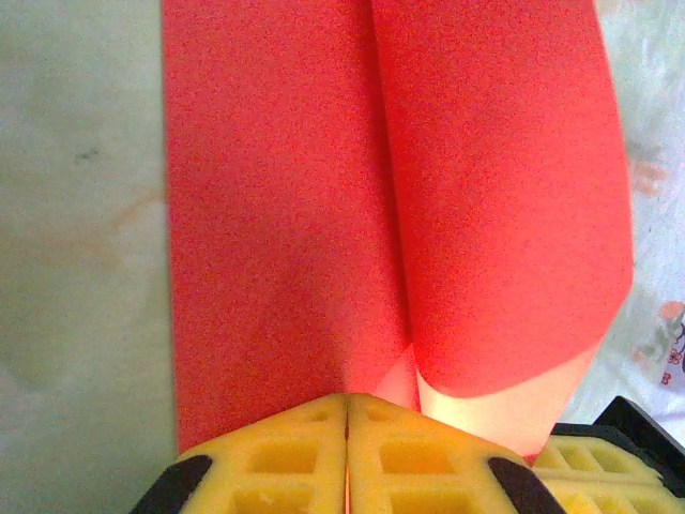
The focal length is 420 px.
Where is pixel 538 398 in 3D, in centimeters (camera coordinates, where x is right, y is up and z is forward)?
(4.8, -3.5, 10.3)

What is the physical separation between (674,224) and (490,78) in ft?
1.128

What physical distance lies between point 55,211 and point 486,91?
0.065m

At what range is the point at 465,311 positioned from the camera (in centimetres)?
8.7

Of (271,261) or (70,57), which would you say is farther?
(271,261)

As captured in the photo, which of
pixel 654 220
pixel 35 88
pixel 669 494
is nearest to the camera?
pixel 35 88

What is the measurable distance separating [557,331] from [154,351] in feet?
0.258

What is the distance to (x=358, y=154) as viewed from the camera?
0.076 m

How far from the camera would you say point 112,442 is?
0.060 meters

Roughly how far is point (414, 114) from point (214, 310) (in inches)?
1.87

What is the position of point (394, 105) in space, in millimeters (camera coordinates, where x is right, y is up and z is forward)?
(9, 27, 76)

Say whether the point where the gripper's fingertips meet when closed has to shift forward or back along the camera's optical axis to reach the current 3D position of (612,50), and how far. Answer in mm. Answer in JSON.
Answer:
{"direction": "forward", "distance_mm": 55}

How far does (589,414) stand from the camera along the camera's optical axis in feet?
0.918

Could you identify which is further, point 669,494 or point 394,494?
point 669,494

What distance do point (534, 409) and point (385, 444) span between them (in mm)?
55

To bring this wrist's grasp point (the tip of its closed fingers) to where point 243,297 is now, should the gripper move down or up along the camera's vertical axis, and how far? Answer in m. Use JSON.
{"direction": "up", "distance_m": 0.023}

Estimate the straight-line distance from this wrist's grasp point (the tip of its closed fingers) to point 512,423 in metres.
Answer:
0.046

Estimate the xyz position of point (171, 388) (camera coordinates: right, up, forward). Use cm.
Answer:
(-2.6, -2.0, 6.4)

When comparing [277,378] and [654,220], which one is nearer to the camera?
[277,378]

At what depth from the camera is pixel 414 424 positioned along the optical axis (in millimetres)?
74

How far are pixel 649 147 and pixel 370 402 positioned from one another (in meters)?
0.220

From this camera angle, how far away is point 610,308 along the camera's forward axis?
8.8 centimetres

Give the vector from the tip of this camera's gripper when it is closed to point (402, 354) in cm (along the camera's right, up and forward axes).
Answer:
(1.3, 0.7, 0.3)

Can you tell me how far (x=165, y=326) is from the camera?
0.201 ft

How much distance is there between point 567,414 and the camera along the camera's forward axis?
24.1cm

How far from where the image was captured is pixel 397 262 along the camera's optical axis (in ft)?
0.295

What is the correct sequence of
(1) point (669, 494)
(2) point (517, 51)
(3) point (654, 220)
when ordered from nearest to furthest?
1. (2) point (517, 51)
2. (1) point (669, 494)
3. (3) point (654, 220)
